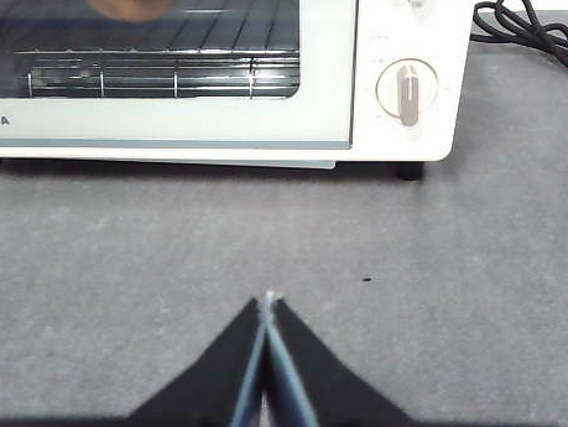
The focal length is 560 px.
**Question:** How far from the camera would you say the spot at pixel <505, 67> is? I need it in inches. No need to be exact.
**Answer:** Around 23 inches

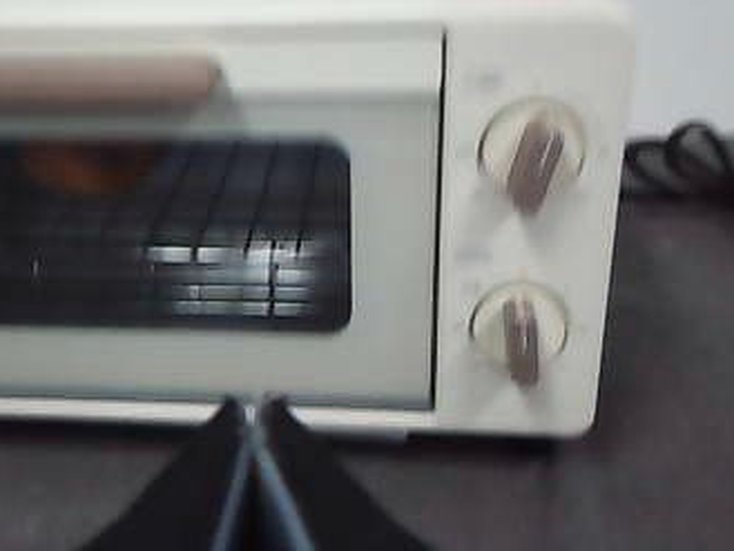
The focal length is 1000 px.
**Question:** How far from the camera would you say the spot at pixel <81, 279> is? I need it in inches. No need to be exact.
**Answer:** Around 16 inches

